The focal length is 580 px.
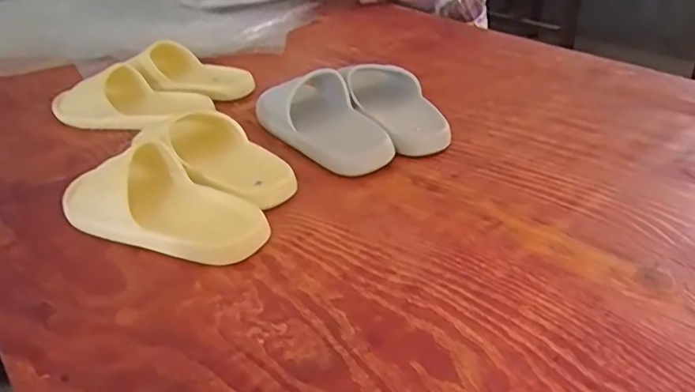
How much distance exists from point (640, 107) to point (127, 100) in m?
0.736

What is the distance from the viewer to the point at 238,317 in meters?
0.484

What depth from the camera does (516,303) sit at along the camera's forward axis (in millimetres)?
481

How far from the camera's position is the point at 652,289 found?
486 millimetres

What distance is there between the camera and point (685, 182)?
629 mm

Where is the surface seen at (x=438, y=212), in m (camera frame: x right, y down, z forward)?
(0.095, 0.018, 0.604)

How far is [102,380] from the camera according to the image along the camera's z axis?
441 millimetres

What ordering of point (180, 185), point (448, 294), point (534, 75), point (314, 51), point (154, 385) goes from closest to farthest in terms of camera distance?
point (154, 385), point (448, 294), point (180, 185), point (534, 75), point (314, 51)

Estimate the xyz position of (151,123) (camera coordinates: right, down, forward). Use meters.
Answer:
(-0.260, -0.096, 0.770)

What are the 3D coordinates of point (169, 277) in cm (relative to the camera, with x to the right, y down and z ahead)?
(-16.3, 7.4, 53.1)

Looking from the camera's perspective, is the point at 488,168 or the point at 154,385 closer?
the point at 154,385

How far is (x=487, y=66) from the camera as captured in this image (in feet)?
3.149

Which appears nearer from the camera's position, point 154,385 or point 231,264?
point 154,385

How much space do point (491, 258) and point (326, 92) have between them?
40.8 centimetres

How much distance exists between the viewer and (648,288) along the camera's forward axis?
48.8 centimetres

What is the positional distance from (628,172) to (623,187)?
39 millimetres

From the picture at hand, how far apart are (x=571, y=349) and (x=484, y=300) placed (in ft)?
0.261

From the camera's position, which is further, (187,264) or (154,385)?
(187,264)

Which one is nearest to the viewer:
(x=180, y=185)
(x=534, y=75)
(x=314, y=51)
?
(x=180, y=185)

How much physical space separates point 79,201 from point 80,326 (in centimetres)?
19.0

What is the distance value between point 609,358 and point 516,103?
0.473 m

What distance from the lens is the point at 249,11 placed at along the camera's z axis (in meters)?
1.209

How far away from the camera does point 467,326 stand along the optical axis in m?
0.463
